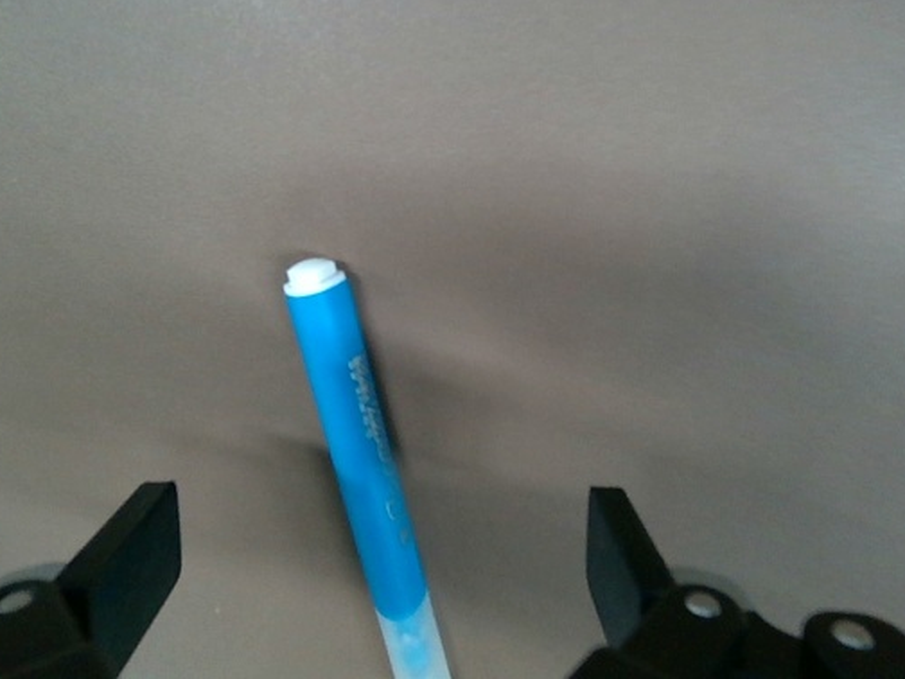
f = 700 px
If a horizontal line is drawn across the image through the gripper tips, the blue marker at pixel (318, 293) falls above it.
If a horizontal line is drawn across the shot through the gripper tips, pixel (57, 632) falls below it.
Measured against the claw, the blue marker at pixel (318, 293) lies left.
